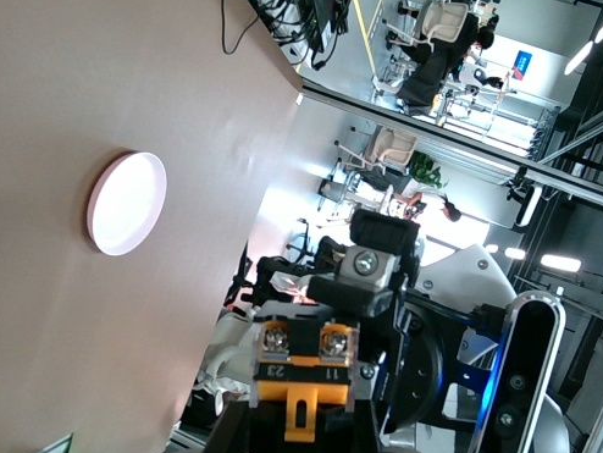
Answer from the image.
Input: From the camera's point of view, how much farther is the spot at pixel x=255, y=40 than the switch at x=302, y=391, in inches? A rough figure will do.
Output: 37
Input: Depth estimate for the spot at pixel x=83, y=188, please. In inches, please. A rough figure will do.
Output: 29
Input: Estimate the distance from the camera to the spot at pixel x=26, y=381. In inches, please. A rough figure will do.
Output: 30
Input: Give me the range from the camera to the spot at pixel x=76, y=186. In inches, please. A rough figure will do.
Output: 28
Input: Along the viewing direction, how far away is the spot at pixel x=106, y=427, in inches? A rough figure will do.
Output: 43
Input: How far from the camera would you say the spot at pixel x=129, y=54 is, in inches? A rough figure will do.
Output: 28
